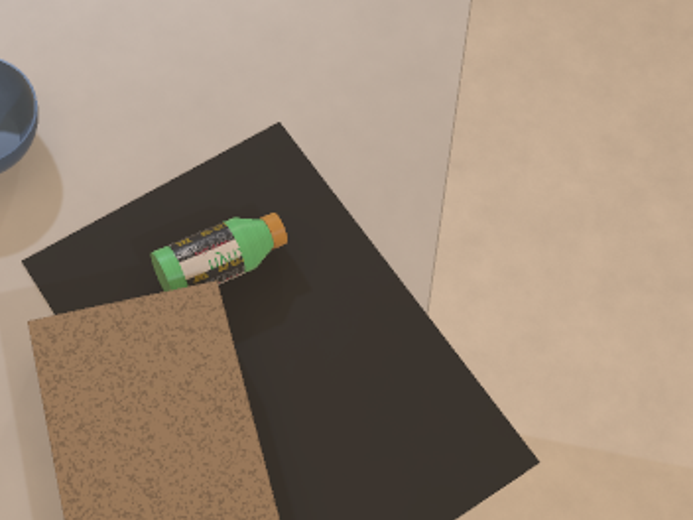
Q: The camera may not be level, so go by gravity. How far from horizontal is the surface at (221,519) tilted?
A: 0 degrees
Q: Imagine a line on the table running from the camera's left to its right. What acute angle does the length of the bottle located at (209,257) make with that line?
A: 28 degrees
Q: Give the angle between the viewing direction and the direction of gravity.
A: 27 degrees
